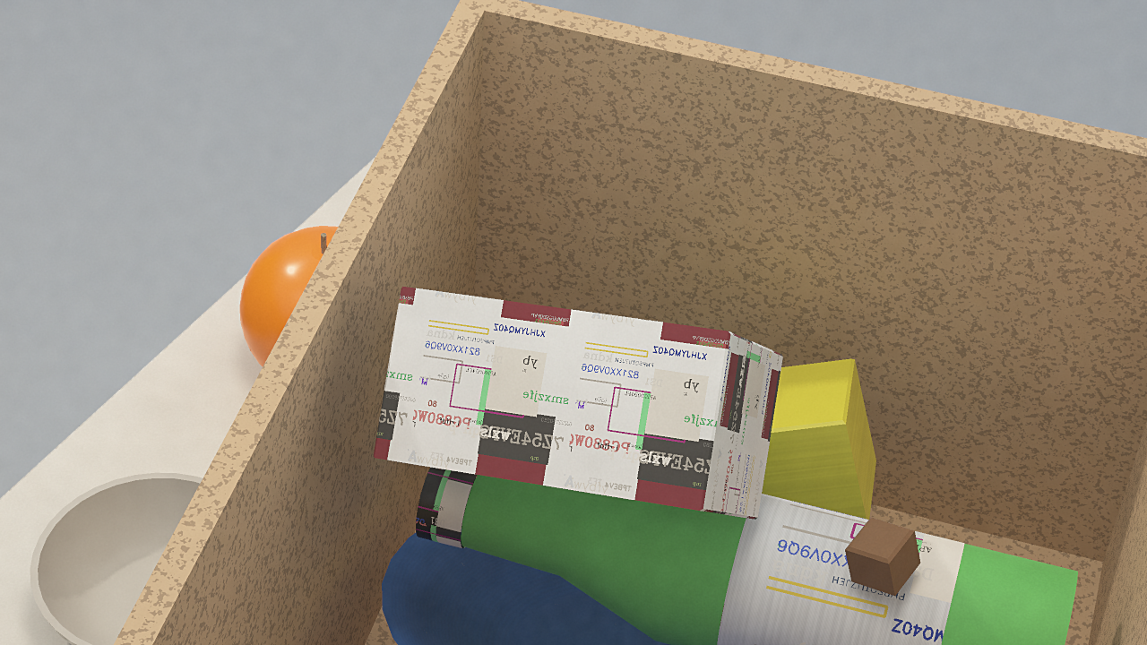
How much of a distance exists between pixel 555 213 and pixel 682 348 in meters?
0.213

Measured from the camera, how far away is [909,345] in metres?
0.996

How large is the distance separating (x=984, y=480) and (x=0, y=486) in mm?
1114

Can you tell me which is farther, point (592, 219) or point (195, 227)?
point (195, 227)

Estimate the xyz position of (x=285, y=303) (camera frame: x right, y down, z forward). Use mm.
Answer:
(-122, -8, 1053)

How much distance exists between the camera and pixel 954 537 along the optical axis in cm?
105.4

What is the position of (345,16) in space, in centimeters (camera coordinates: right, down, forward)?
(-22.0, -29.5, 240.4)

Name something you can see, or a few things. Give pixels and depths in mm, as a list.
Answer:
- bottle [746, 569]: 859 mm

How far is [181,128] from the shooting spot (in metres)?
2.274

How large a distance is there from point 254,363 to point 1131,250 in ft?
1.298

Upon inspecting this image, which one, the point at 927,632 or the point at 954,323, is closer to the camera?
the point at 927,632

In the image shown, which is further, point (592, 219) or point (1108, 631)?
point (592, 219)

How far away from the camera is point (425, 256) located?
941 millimetres

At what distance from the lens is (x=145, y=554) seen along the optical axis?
1023 millimetres

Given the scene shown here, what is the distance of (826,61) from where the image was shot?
2393 millimetres

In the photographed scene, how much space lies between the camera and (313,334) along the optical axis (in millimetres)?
814

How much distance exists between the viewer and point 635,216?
99.0 centimetres

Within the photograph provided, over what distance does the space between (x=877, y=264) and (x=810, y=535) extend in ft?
0.488
